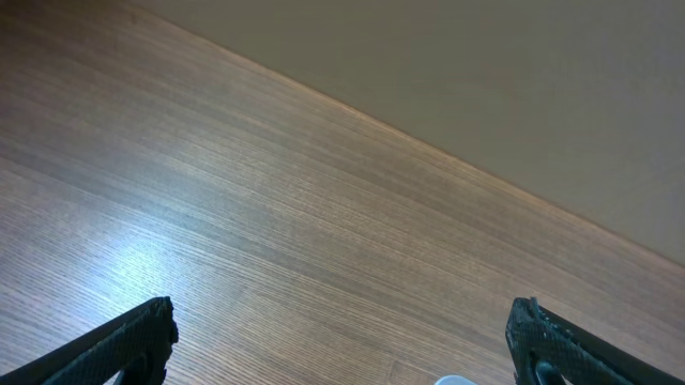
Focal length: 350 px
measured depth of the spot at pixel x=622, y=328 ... 41.5 centimetres
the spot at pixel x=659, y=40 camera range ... 28.6 centimetres
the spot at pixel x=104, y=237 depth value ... 33.9 centimetres
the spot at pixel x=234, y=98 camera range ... 46.0 centimetres
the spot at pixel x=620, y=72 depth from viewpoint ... 31.7 centimetres
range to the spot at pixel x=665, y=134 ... 34.6 centimetres
